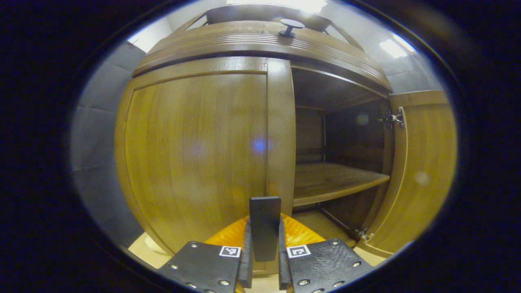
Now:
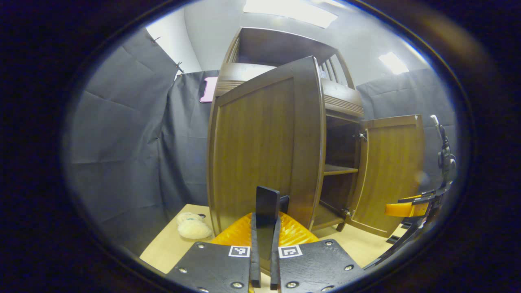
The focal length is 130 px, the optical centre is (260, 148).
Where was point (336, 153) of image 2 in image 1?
[349, 149]
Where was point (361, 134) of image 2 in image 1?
[394, 116]
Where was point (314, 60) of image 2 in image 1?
moved
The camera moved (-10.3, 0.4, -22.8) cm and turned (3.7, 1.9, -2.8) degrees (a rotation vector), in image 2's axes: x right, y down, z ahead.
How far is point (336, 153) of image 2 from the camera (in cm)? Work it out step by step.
Same point in image 1: (349, 149)
Lens distortion: too large to triangulate
Estimated depth ~ 59.0 cm
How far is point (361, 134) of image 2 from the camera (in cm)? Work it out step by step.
Same point in image 1: (394, 116)
Lens distortion: too large to triangulate
Estimated depth ~ 40.6 cm
